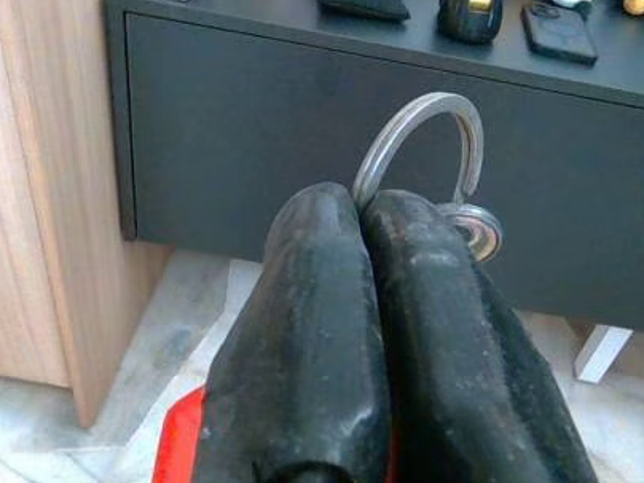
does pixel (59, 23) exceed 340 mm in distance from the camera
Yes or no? yes
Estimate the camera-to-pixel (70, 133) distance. Looks like 579 mm.
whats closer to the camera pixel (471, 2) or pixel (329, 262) Looks like pixel (329, 262).
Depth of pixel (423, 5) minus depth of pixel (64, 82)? By about 142 mm.
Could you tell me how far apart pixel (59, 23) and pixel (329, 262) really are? Around 538 mm.
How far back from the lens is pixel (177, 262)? The depth is 1036 mm.
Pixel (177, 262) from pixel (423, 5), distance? I get 568 mm.
